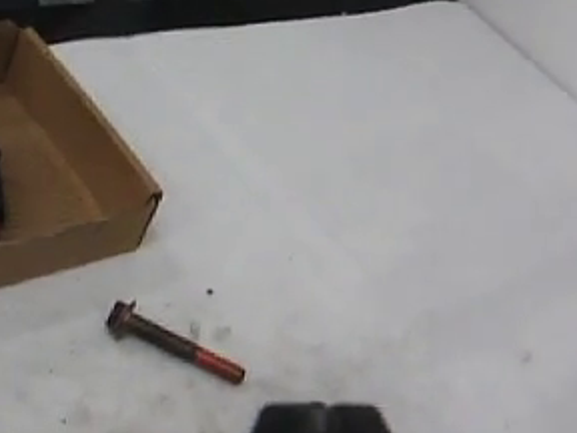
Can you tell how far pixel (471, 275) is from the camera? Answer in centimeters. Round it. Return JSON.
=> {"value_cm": 64}
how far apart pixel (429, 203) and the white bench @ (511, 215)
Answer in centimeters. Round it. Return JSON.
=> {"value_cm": 7}
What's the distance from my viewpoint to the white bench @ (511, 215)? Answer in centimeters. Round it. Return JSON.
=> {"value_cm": 70}
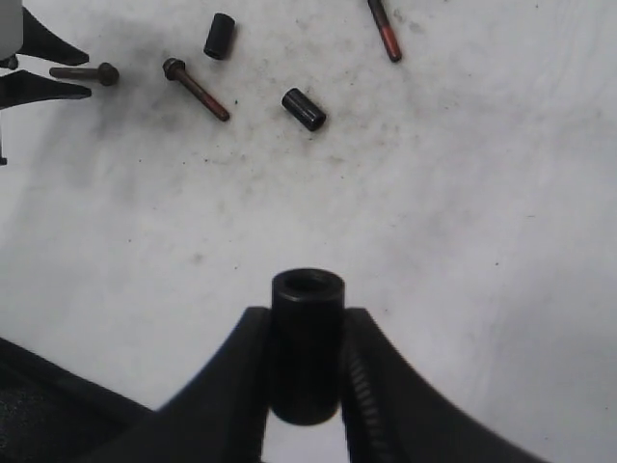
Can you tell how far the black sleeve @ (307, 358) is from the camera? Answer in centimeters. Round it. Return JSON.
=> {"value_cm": 11}
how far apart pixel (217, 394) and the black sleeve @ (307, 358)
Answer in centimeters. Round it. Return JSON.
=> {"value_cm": 3}
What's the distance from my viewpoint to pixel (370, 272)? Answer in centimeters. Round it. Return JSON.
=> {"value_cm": 35}
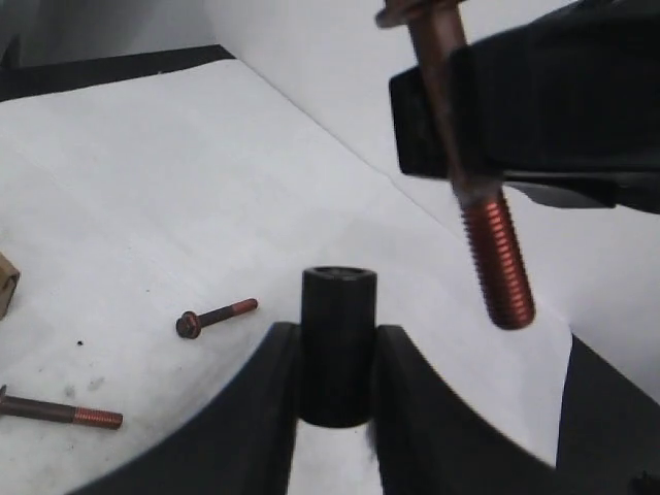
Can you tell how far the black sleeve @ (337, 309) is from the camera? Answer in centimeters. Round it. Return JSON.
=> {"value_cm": 11}
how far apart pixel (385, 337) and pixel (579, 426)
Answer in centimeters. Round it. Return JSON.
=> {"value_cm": 53}
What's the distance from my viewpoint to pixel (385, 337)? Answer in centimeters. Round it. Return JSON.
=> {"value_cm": 11}
